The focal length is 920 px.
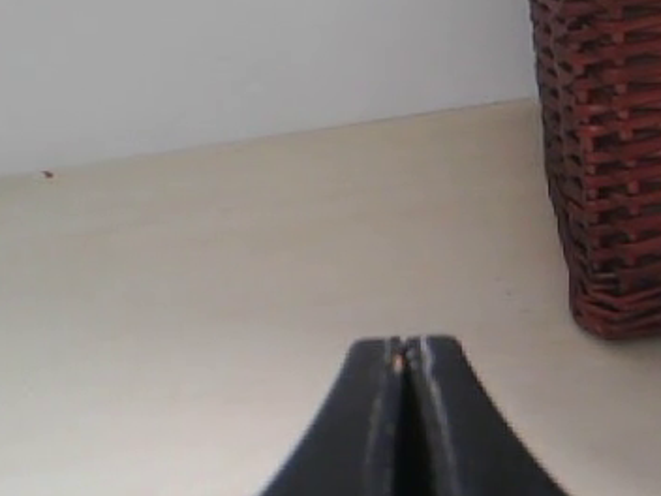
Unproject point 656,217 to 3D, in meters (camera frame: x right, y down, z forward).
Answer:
(0.150, -0.014, 0.419)

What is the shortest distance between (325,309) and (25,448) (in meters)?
0.170

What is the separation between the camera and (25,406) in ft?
1.703

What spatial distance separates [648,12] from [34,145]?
19.94 inches

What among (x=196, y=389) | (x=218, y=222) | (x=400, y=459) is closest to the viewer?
(x=400, y=459)

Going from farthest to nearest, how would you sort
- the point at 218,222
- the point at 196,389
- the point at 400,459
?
the point at 218,222 → the point at 196,389 → the point at 400,459

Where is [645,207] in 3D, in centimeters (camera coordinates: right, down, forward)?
(14.4, -1.8, 41.6)

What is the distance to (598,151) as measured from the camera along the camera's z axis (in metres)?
0.404

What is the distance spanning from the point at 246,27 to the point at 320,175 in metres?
0.119

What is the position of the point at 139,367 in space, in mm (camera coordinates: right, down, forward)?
(-104, 65, 527)

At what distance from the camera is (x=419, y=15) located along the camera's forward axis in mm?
652

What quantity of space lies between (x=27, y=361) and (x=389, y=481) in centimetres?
49.8

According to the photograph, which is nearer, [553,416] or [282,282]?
[553,416]

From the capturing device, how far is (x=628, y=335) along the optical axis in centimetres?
46.8

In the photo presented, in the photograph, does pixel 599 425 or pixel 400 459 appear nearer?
pixel 400 459

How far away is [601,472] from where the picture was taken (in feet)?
1.359

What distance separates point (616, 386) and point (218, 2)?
379 millimetres

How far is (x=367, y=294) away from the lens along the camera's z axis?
54.2cm

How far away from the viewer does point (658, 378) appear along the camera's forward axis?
0.451m

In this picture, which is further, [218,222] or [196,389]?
[218,222]

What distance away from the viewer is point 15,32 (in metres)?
0.662

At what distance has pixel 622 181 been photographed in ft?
1.340

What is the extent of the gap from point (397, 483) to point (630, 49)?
314 mm
